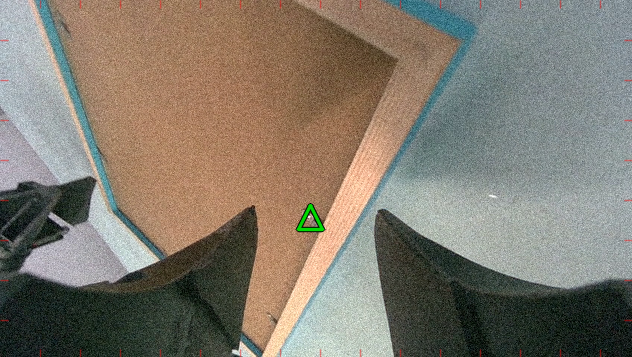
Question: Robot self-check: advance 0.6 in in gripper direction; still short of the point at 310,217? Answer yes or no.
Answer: yes

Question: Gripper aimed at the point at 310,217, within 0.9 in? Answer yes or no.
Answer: no

